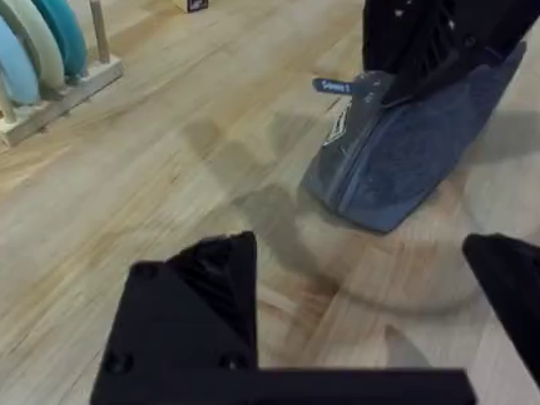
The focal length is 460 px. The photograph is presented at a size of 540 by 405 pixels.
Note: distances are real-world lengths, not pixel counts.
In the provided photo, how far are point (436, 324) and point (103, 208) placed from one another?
0.24 m

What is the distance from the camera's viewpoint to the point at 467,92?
1.055 feet

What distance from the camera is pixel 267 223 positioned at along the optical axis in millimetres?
328

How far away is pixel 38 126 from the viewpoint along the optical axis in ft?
1.17

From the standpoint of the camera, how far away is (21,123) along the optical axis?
340mm

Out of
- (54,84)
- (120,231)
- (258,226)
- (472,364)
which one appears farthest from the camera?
(54,84)

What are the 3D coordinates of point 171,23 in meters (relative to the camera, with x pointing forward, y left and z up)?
(0.491, 0.107, 0.193)

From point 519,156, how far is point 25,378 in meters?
0.42

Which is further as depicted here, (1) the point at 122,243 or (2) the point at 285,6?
(2) the point at 285,6

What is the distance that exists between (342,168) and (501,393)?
0.538 feet

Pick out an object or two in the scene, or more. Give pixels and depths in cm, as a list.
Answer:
- bag (411, 161): 31.8 cm

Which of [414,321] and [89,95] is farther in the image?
[89,95]

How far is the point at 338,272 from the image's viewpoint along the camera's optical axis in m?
0.31

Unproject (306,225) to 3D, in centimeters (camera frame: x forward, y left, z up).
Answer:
(33.2, -2.6, -1.6)

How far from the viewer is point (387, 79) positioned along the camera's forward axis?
26.8 centimetres

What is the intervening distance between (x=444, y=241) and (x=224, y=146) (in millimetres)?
186

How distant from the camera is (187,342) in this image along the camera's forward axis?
109 millimetres

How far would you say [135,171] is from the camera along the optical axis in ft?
1.13
